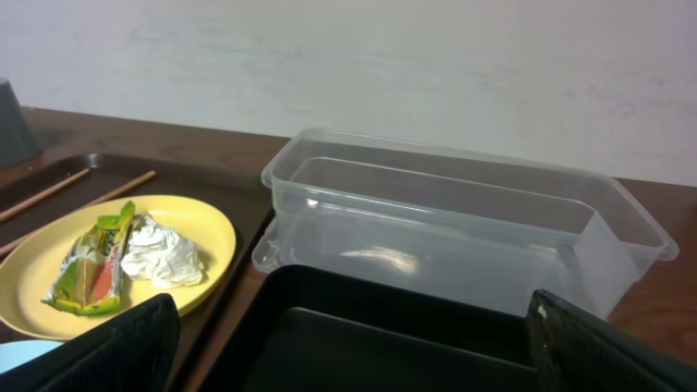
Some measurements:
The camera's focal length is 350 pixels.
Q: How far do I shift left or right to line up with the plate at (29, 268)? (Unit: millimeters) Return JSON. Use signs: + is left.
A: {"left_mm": 273}
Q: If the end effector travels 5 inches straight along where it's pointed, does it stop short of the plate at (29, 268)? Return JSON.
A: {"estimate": true}
